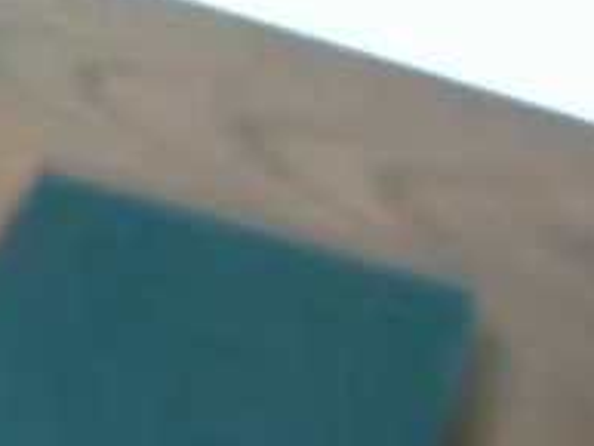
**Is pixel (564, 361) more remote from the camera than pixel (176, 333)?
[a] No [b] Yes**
b

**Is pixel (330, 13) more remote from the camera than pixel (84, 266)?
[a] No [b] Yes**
b

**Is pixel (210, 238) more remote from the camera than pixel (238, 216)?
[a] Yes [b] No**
b

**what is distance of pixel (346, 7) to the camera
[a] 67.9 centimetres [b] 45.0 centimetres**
a

